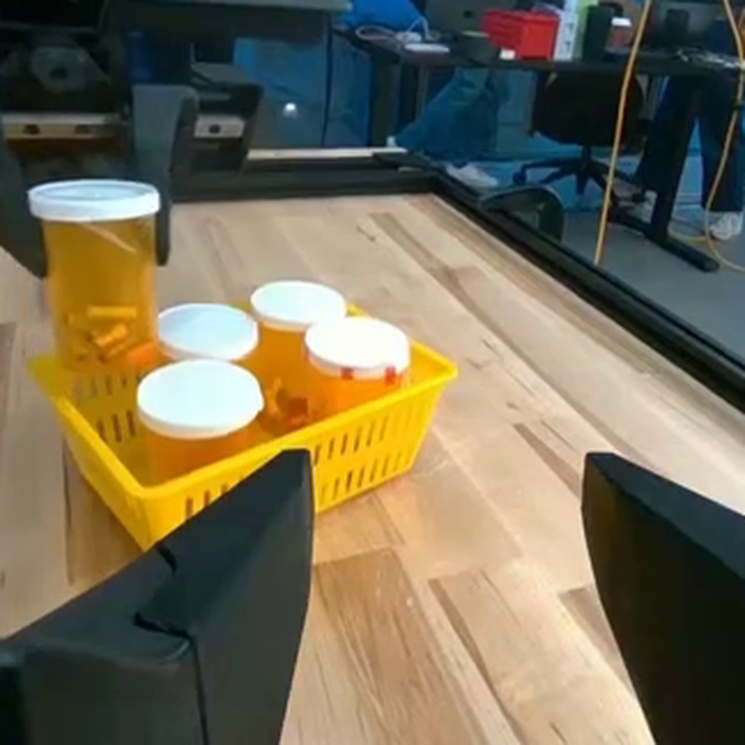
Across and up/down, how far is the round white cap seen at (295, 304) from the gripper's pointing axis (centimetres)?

5.4 cm left, then 4.5 cm down.

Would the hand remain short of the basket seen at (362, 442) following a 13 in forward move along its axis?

No.

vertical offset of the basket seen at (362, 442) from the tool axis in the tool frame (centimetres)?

8.9 cm down.

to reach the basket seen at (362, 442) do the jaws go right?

No.

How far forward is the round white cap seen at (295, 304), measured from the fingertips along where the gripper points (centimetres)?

23.6 cm.

